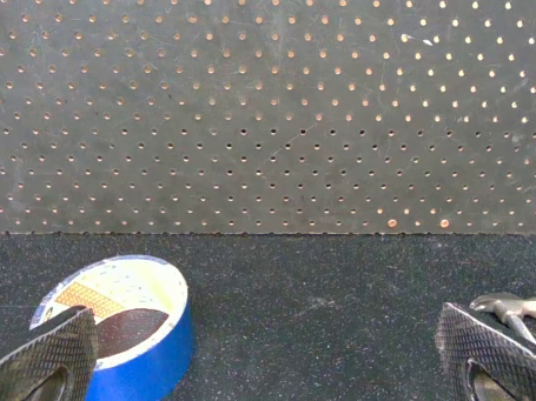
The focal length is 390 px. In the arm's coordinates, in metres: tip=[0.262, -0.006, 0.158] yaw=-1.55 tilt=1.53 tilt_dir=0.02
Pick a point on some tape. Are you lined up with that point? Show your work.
Tape: at (123, 313)
Spot straight below the gripper: below the picture
Error right in the picture ≈ -0.109 m
Error up in the picture ≈ 0.133 m
Picture right, in the arm's axes = (cos(yaw), sin(yaw)) = (cos(-1.55), sin(-1.55)) = (0.021, -1.000)
Picture up, in the arm's axes = (-sin(yaw), cos(yaw)) = (1.000, 0.021)
Move = error right · picture right + error up · picture up = -0.109 · (0.021, -1.000) + 0.133 · (1.000, 0.021) = (0.131, 0.112) m
New position = tip + move = (0.262, -0.006) + (0.131, 0.112) = (0.393, 0.106) m
Distance to move = √(0.131² + 0.112²) = 0.172 m
Lined up (within 0.02 m)? 0.172 ≥ 0.02, so no
